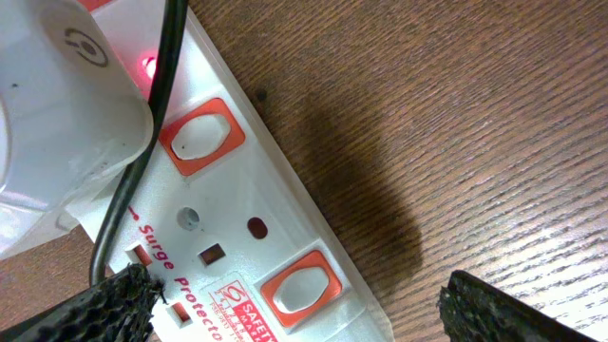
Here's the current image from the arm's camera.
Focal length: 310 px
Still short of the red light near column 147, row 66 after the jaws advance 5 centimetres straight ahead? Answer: no
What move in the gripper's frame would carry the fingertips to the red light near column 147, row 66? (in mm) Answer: Move the gripper 44 millimetres left, 62 millimetres up and 21 millimetres forward.
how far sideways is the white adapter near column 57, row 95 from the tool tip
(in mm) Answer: 46 millimetres left or so.
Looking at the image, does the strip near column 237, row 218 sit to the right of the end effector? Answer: no
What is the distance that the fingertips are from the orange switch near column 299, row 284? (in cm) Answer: That's about 0.3 centimetres.
